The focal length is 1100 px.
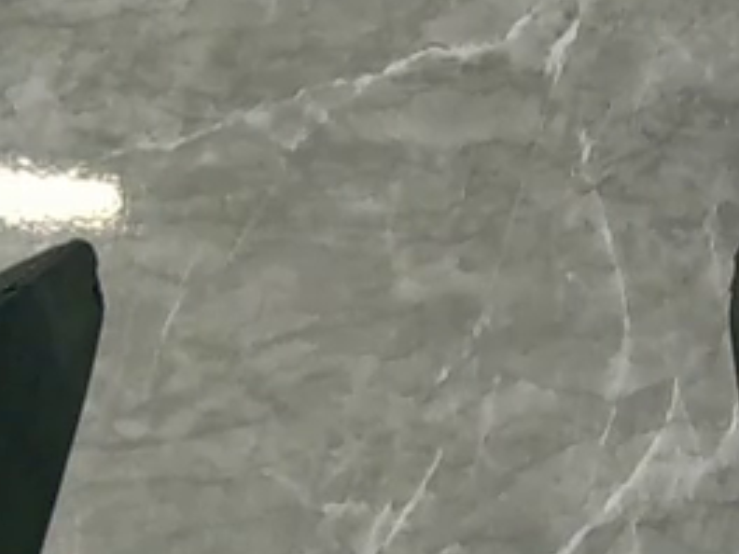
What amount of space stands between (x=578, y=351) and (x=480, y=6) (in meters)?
0.12

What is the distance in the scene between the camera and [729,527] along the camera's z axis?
34.4 centimetres

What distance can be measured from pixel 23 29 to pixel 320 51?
0.311ft

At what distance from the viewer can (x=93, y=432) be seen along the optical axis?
0.34m

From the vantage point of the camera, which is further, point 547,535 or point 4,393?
point 547,535

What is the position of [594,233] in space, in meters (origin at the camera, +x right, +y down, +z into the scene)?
(0.072, -0.014, 0.350)

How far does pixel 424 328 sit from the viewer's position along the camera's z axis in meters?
0.35

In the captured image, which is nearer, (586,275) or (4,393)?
(4,393)

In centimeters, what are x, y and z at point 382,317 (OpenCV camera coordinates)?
(0.4, 1.2, 34.7)

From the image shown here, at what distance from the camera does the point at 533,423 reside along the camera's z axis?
1.134ft

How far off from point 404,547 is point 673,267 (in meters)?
0.12

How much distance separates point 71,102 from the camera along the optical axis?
351 mm

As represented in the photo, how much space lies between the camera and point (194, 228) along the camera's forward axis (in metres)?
0.35

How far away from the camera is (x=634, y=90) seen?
1.158 ft

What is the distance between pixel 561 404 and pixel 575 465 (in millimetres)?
19

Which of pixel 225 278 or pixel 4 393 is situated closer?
pixel 4 393

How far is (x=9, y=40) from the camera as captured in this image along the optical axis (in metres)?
0.35

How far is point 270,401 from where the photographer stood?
0.34 m

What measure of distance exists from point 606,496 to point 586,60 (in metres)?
0.14

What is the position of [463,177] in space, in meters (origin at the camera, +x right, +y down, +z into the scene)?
(0.030, -0.032, 0.351)

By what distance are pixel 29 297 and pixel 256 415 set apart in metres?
0.22
